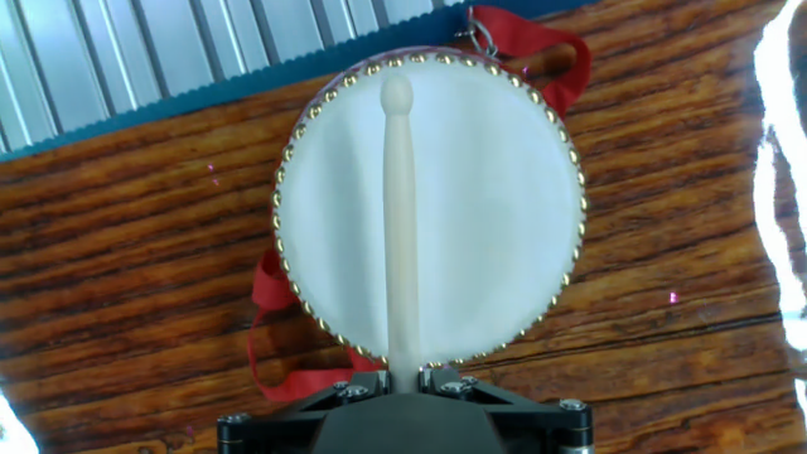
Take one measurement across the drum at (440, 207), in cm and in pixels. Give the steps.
Physical size ~ 16.2 cm
Edges: (276, 182), (584, 229)
Apparent size = sqrt((584 - 276)**2 + (229 - 182)**2) = 312 px
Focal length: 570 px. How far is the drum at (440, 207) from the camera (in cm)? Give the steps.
Depth = focal length * physical size / apparent size = 570 * 16.2 / 312 = 29.6 cm
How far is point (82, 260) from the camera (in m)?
0.412
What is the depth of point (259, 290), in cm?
37.4
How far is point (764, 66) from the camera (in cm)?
39.8
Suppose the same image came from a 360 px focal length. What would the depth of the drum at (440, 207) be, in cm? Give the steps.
Depth = focal length * physical size / apparent size = 360 * 16.2 / 312 = 18.7 cm
